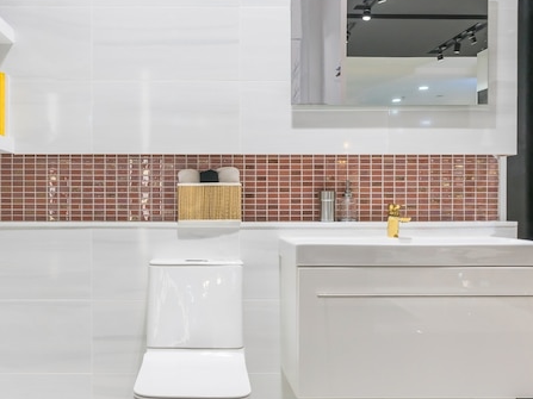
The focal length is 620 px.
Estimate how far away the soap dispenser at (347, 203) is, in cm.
249.8
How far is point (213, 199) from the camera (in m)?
2.447
